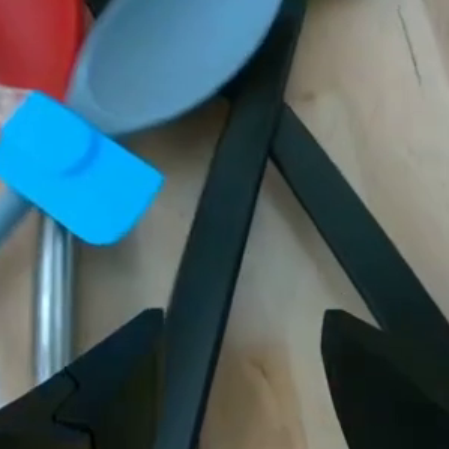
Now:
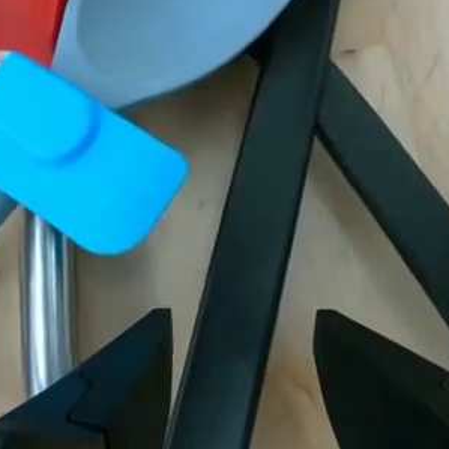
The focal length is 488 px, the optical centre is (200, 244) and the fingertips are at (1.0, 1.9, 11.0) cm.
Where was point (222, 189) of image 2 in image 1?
[196, 202]
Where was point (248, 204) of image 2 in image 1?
[212, 214]
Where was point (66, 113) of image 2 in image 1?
[73, 138]
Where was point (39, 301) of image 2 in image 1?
[47, 286]
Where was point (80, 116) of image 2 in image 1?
[83, 141]
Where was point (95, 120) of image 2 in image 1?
[95, 145]
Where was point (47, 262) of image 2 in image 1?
[55, 255]
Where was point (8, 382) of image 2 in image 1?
[19, 350]
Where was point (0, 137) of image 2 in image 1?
[24, 153]
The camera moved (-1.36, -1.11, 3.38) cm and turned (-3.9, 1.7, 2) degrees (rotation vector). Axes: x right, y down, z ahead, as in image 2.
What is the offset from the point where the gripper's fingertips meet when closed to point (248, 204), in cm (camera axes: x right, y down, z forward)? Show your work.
Match in image 1: (212, 214)
Lens distortion: small
With the camera's turn undone = (212, 214) rotated by (3.9, -1.7, -2) degrees = (196, 180)
Shift in x = 196 − 248 = -52 px
Pixels from centre = 196 − 200 = -4 px
Depth = (focal length × move right − pixels from centre × move ahead) ÷ shift = (488 × (-1.36) − (-4) × 3.38) ÷ (-52) = (-663.68 − (-13.52)) ÷ (-52) = -650.16 ÷ (-52) = 12.5 cm
Right of the camera = (x − centre x) × depth ÷ focal length = (248 − 200) × 12.5 ÷ 488 = 1.2 cm
Down from the camera = (y − centre y) × depth ÷ focal length = (204 − 244) × 12.5 ÷ 488 = -1.0 cm
Offset = (right, down, depth) − fingertips = (1.2, -1.0, 12.5) − (1.0, 1.9, 11.0) = (0.2, -2.9, 1.5) cm
Between the fingers? no
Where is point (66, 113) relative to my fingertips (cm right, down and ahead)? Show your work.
Match in image 1: (73, 138)
Lens distortion: small
With the camera's turn undone = (73, 138) rotated by (3.9, -1.7, -2) degrees = (51, 106)
Shift in x = 51 − 66 = -15 px
Pixels from centre = 51 − 200 = -149 px
Depth = (focal length × move right − pixels from centre × move ahead) ÷ shift = (488 × (-1.36) − (-149) × 3.38) ÷ (-15) = (-663.68 − (-503.62)) ÷ (-15) = -160.06 ÷ (-15) = 10.7 cm
Right of the camera = (x − centre x) × depth ÷ focal length = (66 − 200) × 10.7 ÷ 488 = -2.9 cm
Down from the camera = (y − centre y) × depth ÷ focal length = (113 − 244) × 10.7 ÷ 488 = -2.9 cm
Offset = (right, down, depth) − fingertips = (-2.9, -2.9, 10.7) − (1.0, 1.9, 11.0) = (-3.9, -4.8, -0.3) cm
Between the fingers? no
